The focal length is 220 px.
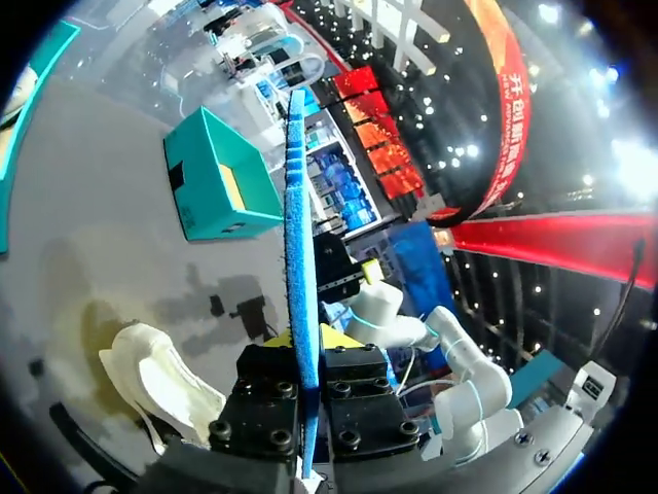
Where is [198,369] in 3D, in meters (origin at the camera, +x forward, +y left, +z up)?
(0.292, 0.216, -0.216)

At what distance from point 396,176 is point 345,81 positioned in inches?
146.32

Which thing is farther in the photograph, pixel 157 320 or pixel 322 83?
pixel 322 83

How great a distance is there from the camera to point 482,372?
0.327 m

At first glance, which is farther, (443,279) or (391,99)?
(391,99)

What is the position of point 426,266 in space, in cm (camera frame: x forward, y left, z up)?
(235.4, -122.2, -23.0)

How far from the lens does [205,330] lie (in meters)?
0.357

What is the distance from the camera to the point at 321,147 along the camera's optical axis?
6501 millimetres

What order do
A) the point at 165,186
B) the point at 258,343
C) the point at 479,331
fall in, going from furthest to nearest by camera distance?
the point at 479,331, the point at 258,343, the point at 165,186

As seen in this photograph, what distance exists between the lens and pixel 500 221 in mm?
3784

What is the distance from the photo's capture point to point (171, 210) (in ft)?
1.261

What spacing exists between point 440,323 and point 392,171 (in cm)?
646.0

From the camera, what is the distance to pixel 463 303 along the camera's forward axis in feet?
20.730

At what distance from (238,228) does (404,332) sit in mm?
516

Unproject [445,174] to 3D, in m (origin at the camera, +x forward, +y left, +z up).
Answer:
(5.399, -3.615, 2.108)

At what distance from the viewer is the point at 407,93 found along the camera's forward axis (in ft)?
16.689

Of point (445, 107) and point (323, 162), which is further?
point (323, 162)

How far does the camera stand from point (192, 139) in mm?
387

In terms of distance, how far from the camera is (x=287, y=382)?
2.72 inches

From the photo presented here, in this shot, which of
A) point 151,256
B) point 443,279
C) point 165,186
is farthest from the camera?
point 443,279

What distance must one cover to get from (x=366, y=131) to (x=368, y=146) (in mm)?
536

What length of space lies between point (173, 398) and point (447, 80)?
6.364m

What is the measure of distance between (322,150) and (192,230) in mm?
6805
